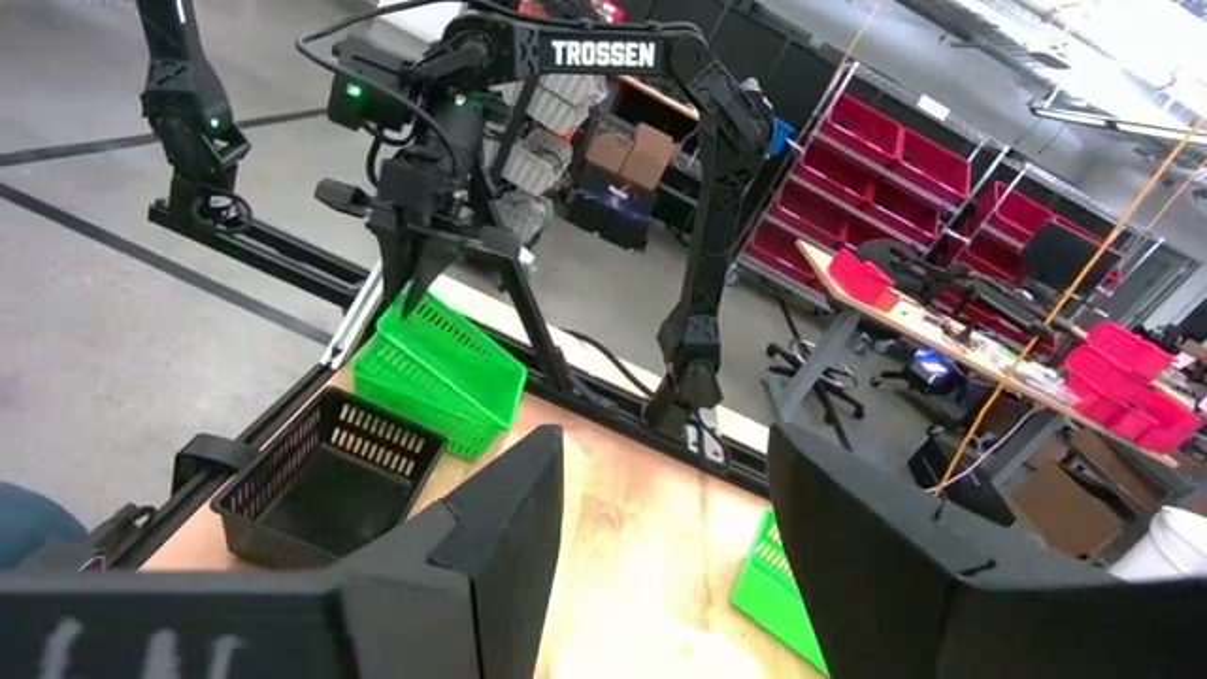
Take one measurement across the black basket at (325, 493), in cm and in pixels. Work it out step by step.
True size ≈ 14.8 cm
Edges: (256, 563), (397, 418)
Size in pixels = √((397 - 256)² + (563 - 418)²) = 202 px
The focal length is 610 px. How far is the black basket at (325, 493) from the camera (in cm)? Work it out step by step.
Distance from the camera = focal length × true size / size in pixels = 610 × 14.8 / 202 = 44.7 cm
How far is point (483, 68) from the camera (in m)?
0.520
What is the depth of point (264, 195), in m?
2.471
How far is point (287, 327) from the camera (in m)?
1.894
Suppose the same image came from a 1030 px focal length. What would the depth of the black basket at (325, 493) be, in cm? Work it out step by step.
Distance from the camera = focal length × true size / size in pixels = 1030 × 14.8 / 202 = 75.5 cm
